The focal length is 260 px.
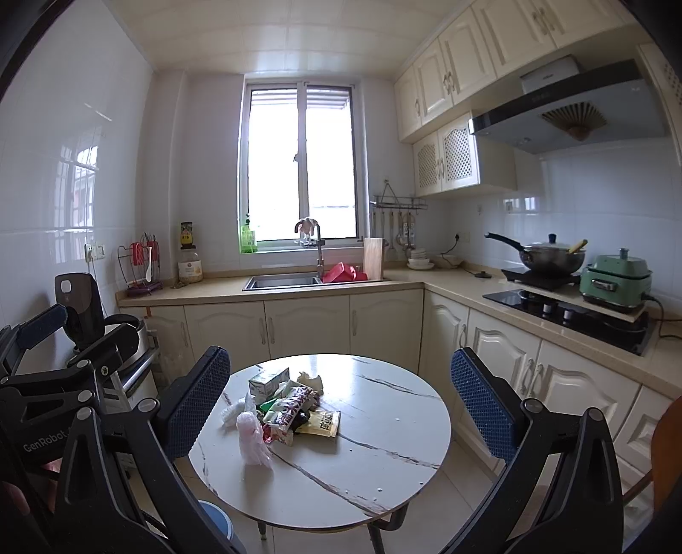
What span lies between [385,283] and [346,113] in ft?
4.699

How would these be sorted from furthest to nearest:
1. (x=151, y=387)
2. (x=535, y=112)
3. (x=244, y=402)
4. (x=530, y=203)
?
(x=530, y=203), (x=151, y=387), (x=535, y=112), (x=244, y=402)

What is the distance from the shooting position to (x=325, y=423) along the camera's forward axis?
0.441 meters

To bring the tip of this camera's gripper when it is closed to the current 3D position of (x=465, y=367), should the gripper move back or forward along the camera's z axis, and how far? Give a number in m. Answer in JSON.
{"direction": "back", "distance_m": 0.033}

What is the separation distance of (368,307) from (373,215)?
0.801 m

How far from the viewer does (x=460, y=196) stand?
168.7 cm

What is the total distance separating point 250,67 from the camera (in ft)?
4.720

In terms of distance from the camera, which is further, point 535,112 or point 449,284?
point 449,284

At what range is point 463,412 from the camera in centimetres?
102.0

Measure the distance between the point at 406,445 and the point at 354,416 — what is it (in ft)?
0.434

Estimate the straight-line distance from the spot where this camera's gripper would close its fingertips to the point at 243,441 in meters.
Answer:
0.333

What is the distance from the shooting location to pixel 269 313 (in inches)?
47.99

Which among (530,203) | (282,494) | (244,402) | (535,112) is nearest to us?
(282,494)

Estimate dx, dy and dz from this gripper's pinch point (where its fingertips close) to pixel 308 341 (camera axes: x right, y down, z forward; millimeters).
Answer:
(-150, 296, 1152)

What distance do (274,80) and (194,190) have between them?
1.097 metres

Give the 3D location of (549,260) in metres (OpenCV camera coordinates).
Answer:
(0.756, -0.053, 0.720)

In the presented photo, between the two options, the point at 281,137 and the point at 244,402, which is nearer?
the point at 244,402

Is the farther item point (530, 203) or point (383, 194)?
point (383, 194)

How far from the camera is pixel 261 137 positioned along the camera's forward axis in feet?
5.634

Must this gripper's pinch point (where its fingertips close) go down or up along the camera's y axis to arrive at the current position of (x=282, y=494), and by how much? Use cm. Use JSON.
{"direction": "down", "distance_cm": 29.0}

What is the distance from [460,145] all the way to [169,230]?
6.024 ft

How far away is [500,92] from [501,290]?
961 mm

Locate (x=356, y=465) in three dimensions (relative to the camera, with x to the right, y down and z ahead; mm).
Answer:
(28, 311, 349)

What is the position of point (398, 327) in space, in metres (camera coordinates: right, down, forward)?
(0.322, 0.283, 1.377)

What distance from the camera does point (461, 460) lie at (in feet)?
2.974

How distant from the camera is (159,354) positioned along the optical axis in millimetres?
1028

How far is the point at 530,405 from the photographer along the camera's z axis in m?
0.063
